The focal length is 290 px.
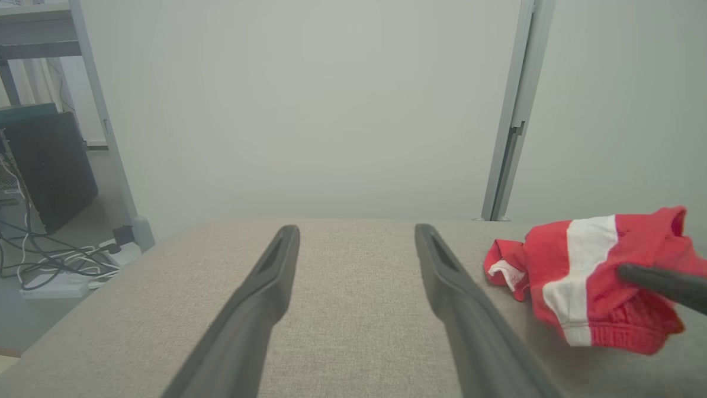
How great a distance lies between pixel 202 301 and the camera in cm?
30.7

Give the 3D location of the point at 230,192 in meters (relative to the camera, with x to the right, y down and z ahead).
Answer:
(-0.326, -0.016, 0.777)

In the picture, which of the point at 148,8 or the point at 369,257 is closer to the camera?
the point at 369,257

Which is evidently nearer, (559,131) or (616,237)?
(616,237)

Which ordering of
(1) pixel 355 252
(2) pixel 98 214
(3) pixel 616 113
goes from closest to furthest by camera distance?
(1) pixel 355 252 → (3) pixel 616 113 → (2) pixel 98 214

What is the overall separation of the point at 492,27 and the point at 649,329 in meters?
0.651

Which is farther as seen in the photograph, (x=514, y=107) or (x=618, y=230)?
(x=514, y=107)

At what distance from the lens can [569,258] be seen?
24.8cm

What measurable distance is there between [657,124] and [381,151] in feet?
2.283

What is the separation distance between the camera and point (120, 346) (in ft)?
0.843

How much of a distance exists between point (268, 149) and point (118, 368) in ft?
1.850

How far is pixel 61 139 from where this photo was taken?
143.5 centimetres

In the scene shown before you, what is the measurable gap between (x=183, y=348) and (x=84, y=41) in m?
0.762

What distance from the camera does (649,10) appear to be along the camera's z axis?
0.591m

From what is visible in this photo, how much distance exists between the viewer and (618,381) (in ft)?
0.676

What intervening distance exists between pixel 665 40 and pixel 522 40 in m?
0.332

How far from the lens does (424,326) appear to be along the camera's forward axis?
26.3cm

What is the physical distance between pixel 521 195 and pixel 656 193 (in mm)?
381

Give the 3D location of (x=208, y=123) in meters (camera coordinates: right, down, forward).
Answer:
(-0.349, -0.182, 0.710)

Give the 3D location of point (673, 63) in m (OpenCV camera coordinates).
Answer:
(0.745, -0.318, 0.625)

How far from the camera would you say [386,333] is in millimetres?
257

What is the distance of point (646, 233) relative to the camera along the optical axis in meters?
0.222

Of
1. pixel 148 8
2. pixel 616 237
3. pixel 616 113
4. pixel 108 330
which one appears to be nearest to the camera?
pixel 616 237
